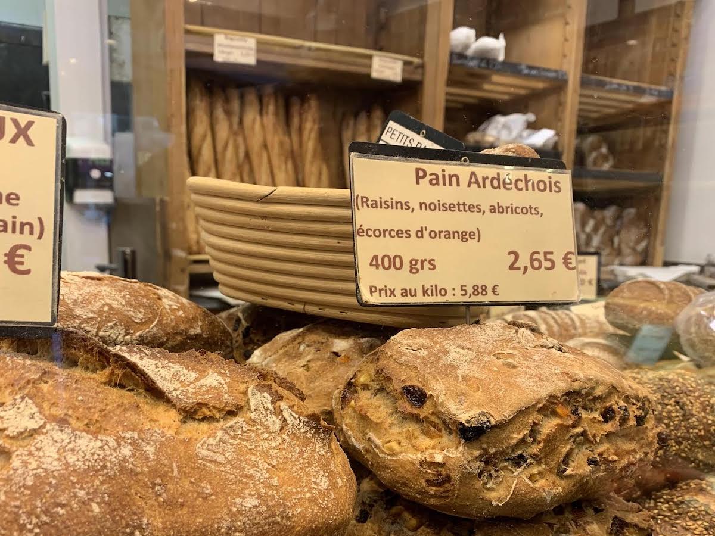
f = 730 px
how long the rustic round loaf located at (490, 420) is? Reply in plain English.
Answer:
It's about 16.5 cm long.
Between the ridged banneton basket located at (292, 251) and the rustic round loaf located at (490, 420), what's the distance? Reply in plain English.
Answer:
Roughly 17.4 cm in a straight line.
